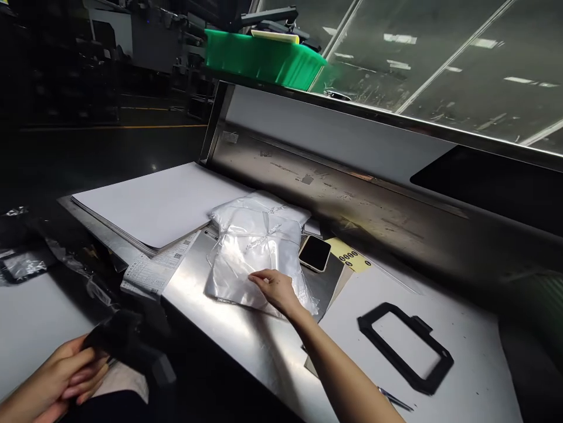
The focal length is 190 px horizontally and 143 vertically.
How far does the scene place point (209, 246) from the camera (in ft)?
1.449

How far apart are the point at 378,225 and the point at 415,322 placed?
0.317 meters

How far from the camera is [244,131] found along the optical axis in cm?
64.6

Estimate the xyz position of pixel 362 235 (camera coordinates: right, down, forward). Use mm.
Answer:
(245, 102, 731)

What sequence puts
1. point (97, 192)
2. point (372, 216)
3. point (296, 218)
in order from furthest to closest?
point (372, 216) > point (296, 218) > point (97, 192)

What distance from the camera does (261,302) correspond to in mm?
373

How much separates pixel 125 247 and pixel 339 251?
59.7 cm

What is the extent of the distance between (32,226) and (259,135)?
0.848 m

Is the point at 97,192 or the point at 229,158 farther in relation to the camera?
the point at 229,158

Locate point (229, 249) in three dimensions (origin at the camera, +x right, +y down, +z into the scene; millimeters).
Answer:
(-120, 120, 425)

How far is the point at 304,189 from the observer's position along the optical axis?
27.81 inches

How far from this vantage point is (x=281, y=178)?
0.699 metres

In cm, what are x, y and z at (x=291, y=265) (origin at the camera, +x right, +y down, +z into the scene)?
(1.7, 17.2, 48.1)

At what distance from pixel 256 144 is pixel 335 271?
22.75 inches

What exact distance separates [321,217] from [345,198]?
129 millimetres

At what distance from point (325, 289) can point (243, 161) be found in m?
0.592

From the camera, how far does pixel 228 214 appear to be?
0.501 m

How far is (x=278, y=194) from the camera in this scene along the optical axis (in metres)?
0.754

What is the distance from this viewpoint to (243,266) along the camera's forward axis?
1.356 feet

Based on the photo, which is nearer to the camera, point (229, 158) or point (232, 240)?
point (232, 240)

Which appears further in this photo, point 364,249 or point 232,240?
point 364,249

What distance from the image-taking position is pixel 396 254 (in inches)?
29.02

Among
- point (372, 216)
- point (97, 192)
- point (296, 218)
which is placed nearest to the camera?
point (97, 192)
